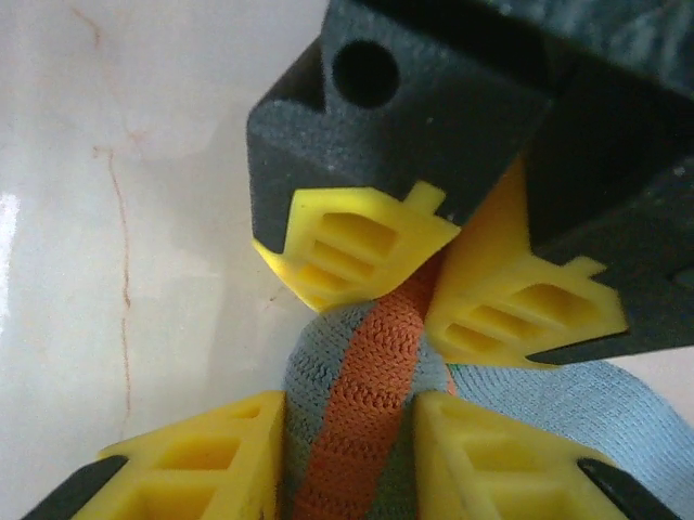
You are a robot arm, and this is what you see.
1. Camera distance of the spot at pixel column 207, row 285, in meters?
Around 0.11 m
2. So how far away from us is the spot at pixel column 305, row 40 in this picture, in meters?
Around 0.12 m
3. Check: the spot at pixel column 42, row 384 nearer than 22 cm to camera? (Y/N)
Y
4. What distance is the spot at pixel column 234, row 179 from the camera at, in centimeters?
Around 11 cm
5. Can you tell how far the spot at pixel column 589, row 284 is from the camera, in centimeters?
Around 5 cm
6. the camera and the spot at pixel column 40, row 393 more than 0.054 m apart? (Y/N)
Y
